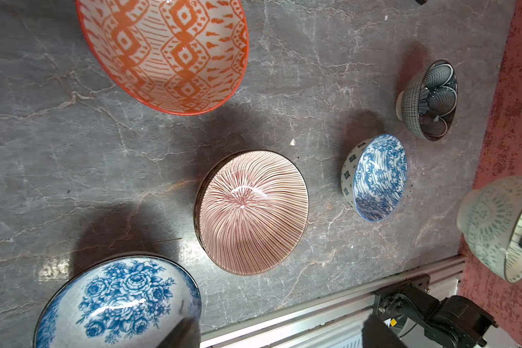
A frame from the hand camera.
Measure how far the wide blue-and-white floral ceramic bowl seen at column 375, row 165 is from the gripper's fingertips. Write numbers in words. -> thirty-four centimetres
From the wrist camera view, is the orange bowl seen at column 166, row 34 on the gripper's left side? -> yes
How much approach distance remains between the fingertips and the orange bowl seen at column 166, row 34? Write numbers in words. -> nineteen centimetres
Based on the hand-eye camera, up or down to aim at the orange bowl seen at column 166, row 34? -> up
